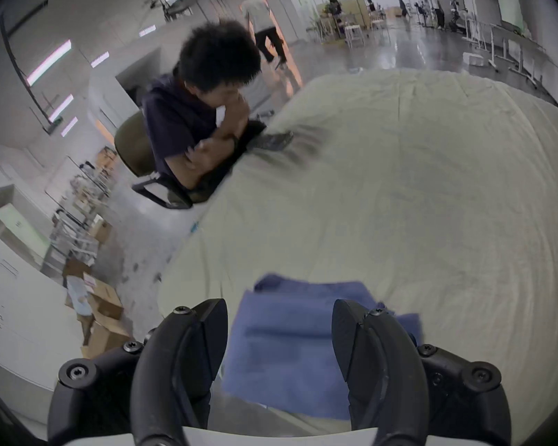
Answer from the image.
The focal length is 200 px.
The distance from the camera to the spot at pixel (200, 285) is 39 centimetres.
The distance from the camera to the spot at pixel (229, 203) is 51 centimetres.
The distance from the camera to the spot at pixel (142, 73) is 376 centimetres.
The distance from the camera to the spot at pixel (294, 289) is 29 centimetres.
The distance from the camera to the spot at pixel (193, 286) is 40 centimetres.
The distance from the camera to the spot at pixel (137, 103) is 417 centimetres.
